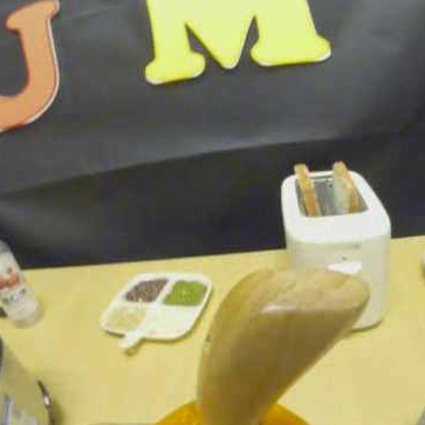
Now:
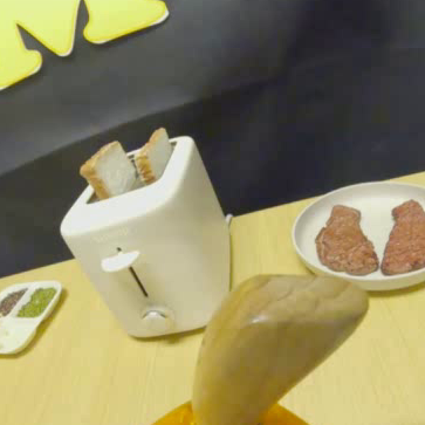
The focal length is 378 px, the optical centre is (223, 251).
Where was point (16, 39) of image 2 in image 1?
[182, 38]
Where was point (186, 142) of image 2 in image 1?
[358, 177]
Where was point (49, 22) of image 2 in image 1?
[219, 32]
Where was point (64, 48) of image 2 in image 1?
[230, 61]
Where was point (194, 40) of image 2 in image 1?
[347, 84]
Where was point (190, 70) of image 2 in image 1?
[339, 109]
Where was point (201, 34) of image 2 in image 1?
[354, 80]
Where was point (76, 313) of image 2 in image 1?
hidden
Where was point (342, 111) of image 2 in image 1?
out of view
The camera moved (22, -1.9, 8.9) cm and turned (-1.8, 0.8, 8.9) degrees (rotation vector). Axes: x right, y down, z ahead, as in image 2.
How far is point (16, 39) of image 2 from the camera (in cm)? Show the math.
Match in image 1: (182, 38)
Lens distortion: too large to triangulate
Depth by eye ≈ 51.4 cm
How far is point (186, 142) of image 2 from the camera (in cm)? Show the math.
Match in image 1: (358, 177)
Lens distortion: too large to triangulate
Depth by eye ≈ 43.9 cm
